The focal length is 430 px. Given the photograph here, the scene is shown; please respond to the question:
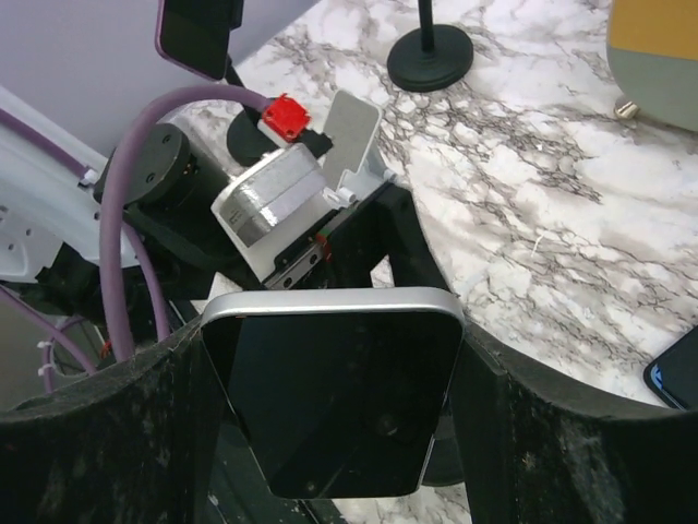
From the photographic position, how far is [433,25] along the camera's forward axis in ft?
1.872

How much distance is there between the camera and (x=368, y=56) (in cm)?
60.4

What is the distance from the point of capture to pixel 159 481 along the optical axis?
0.297ft

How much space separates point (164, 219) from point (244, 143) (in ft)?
1.191

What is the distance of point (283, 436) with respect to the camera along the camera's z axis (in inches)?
6.19

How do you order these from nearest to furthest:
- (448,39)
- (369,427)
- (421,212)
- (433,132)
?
(369,427)
(421,212)
(433,132)
(448,39)

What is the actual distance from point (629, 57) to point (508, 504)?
43.3 centimetres

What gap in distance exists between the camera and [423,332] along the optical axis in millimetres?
115

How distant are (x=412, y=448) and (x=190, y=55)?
381 millimetres

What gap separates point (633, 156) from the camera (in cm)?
43.1

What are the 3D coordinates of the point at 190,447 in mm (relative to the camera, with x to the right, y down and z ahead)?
(-41, 45, 106)

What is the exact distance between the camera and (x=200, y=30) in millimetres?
391

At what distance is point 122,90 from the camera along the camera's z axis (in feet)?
2.101

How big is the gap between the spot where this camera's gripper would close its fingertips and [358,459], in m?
0.063

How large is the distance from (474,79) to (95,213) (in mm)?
458

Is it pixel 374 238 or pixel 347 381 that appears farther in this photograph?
pixel 374 238

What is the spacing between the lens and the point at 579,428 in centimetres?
5.6

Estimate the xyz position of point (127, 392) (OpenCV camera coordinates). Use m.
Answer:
(-0.042, 0.024, 0.079)

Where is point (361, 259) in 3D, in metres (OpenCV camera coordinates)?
(0.005, -0.004, 0.256)

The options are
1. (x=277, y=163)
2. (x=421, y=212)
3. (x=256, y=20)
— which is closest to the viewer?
(x=277, y=163)

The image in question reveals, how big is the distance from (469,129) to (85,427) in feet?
1.654

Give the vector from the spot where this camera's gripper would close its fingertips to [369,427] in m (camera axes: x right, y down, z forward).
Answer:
(0.012, 0.040, 0.006)

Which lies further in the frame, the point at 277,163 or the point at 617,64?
the point at 617,64

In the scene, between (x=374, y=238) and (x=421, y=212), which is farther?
(x=421, y=212)

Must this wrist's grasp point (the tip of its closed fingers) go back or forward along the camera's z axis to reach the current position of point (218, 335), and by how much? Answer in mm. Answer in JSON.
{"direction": "back", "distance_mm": 37}

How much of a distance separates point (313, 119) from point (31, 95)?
0.384 m

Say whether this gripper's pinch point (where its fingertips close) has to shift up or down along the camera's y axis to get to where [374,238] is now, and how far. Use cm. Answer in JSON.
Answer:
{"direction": "up", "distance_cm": 3.6}
